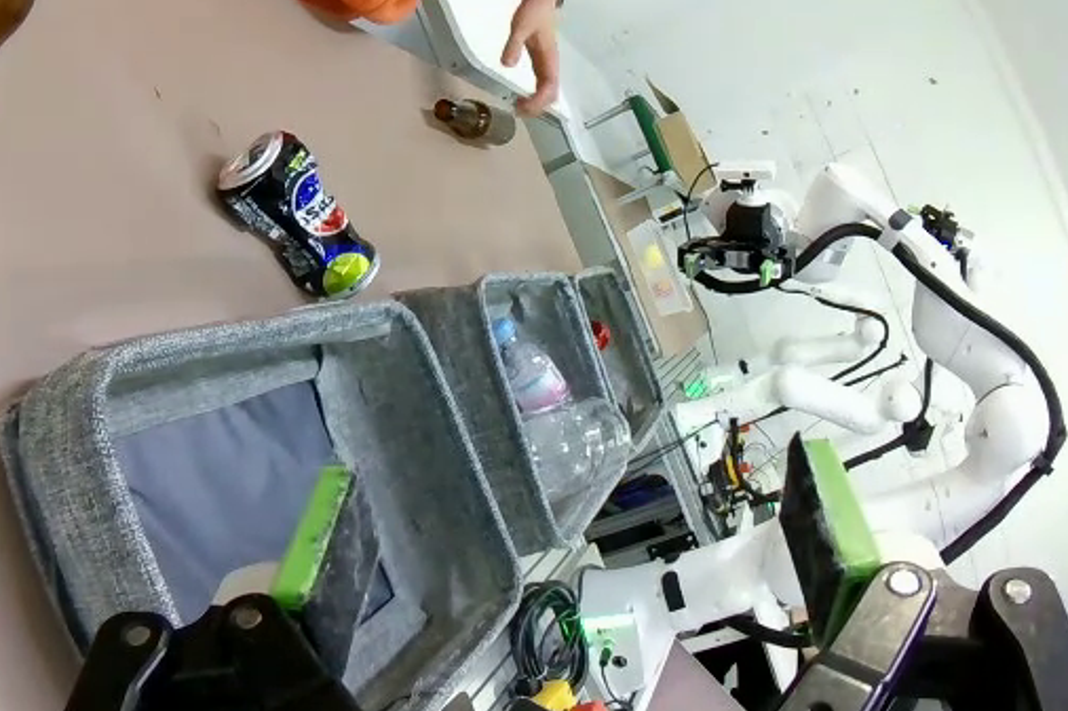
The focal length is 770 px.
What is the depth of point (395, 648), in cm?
45.9
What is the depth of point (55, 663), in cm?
27.5
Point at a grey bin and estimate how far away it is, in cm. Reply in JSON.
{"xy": [391, 416], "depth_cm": 53.1}
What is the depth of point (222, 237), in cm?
50.5
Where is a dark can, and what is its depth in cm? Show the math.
Location: (269, 188)
Endpoints: (241, 154), (367, 284)
Size in the image = √((367 - 241)² + (284 - 154)²) = 181 px
True size ≈ 13.2 cm
Distance from the camera = focal length × true size / size in the image = 770 × 13.2 / 181 = 56.2 cm
